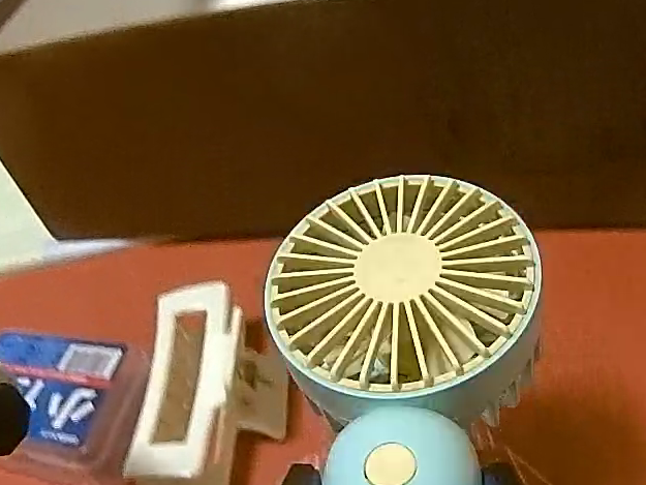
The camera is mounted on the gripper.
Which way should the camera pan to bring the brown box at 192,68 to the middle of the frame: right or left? left
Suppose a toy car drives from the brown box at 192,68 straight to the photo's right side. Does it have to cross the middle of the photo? yes
